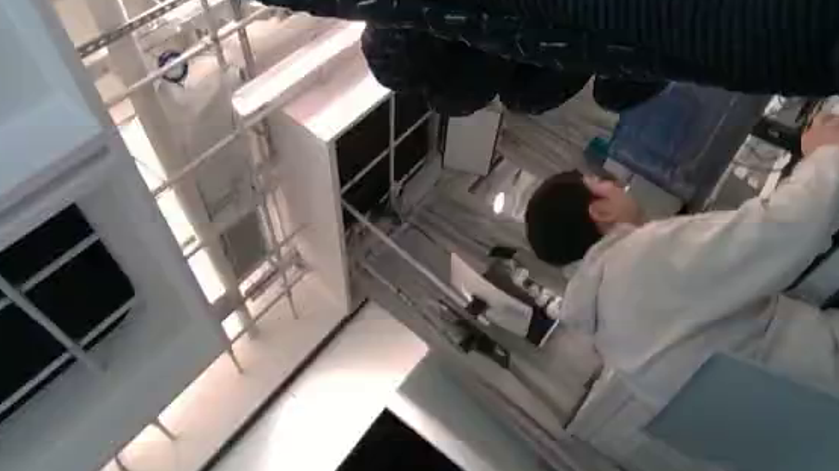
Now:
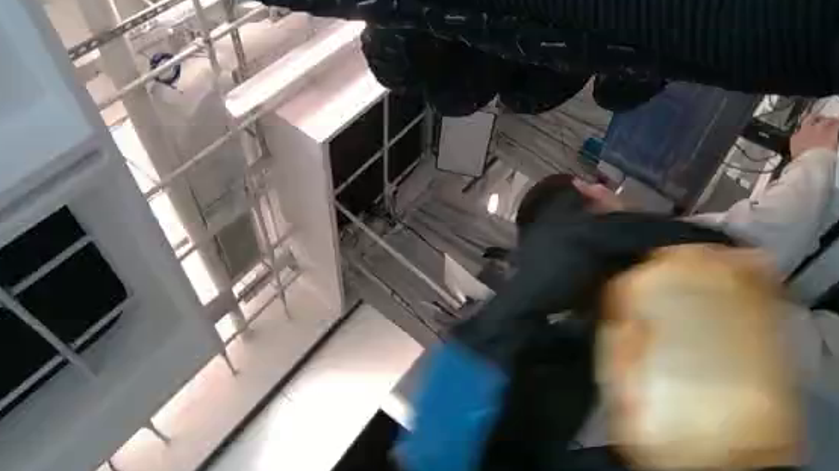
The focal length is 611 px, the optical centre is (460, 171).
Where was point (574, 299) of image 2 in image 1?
moved
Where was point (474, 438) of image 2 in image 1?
moved
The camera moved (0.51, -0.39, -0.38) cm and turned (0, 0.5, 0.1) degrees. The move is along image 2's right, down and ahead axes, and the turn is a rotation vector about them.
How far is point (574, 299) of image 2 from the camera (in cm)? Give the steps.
Same point in image 1: it moved, so can't triangulate
Estimated depth ~ 16.8 cm
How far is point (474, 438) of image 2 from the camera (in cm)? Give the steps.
Same point in image 1: it moved, so can't triangulate
Estimated depth ~ 16.7 cm
